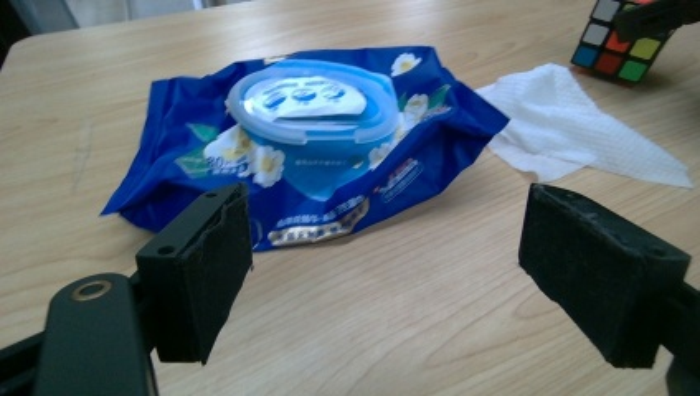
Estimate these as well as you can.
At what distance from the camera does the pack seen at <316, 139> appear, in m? 0.193 meters
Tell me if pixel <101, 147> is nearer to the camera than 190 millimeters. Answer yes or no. No
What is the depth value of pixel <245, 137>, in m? 0.194 meters
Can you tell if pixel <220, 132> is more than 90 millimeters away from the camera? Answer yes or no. Yes
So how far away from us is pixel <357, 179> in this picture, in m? 0.195 meters
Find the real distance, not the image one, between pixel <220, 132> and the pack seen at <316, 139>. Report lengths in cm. 6.1 centimeters
